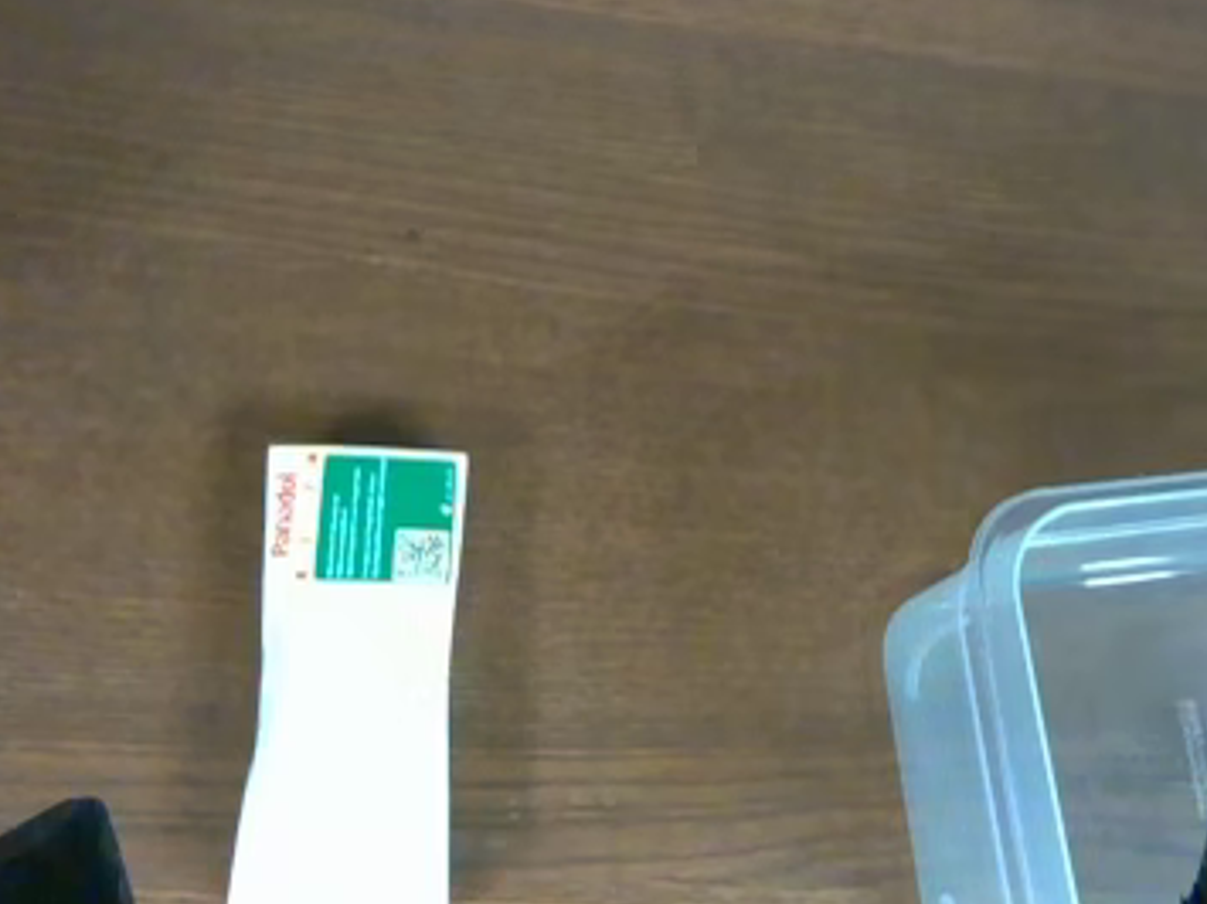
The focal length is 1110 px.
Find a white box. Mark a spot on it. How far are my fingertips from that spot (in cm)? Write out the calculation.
Where the fingertips would meet: pixel (660, 855), depth ~ 9.5 cm
White box: pixel (355, 688), depth ~ 27.1 cm
Ahead = object depth - fingertip depth = 27.1 - 9.5 = 17.6 cm
Right of the fingertips ~ -7.7 cm
Down from the fingertips ~ 2.1 cm
Straight-line distance = sqrt(ahead**2 + right**2 + down**2) = sqrt(17.6**2 + (-7.7)**2 + 2.1**2) = 19.3 cm
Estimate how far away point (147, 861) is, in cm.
28.0
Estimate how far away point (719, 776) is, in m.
0.308
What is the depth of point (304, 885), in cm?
26.1
